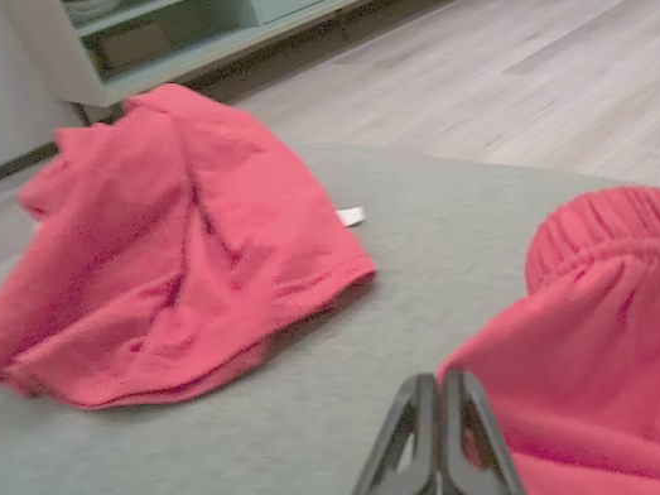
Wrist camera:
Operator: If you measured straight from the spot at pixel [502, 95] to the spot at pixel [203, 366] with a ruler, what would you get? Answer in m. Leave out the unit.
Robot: 1.48
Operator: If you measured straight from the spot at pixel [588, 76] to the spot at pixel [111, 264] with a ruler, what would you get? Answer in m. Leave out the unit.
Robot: 1.48
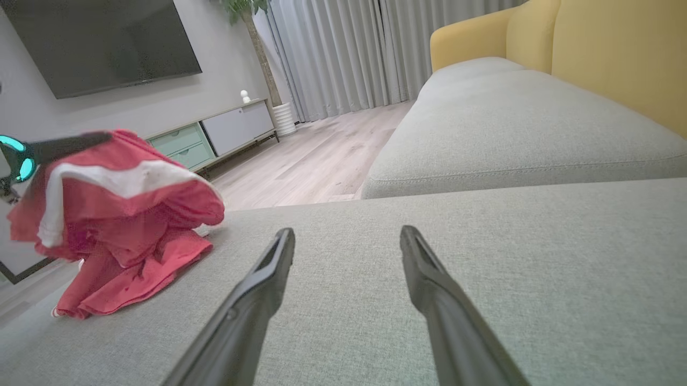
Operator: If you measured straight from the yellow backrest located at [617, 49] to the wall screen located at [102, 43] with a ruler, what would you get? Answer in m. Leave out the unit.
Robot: 2.75
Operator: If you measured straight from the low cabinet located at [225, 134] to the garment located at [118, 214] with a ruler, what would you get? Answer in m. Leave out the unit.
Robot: 2.33
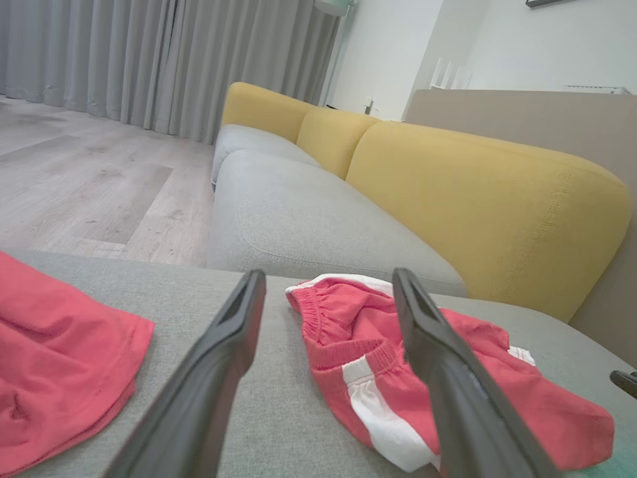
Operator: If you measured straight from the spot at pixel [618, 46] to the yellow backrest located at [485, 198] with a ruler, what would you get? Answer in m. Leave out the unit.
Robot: 0.94
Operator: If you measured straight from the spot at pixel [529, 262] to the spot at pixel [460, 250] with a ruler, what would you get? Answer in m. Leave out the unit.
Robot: 0.18
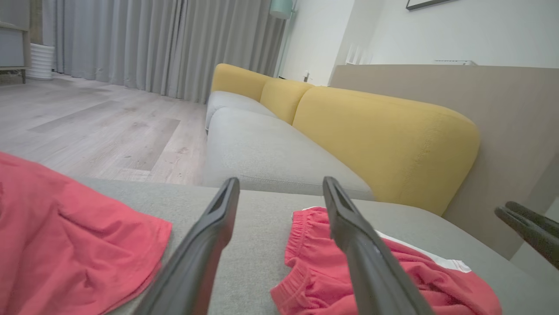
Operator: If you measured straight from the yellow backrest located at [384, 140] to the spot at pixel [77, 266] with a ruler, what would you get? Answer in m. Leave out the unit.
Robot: 0.89
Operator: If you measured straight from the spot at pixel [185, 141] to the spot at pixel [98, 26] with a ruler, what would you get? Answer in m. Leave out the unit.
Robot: 2.56
